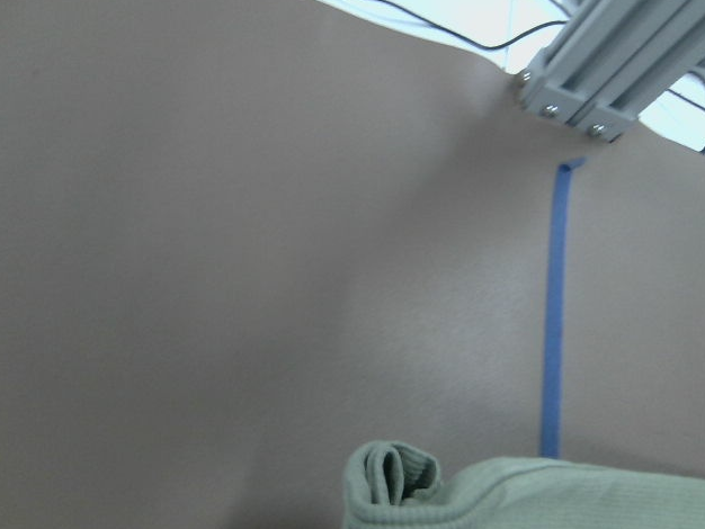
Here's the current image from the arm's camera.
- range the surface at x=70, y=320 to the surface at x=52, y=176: 7 centimetres
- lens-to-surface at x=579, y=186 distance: 31 centimetres
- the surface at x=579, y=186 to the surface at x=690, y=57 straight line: 8 centimetres
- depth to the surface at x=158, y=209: 23 centimetres
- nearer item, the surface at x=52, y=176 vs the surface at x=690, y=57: The surface at x=52, y=176
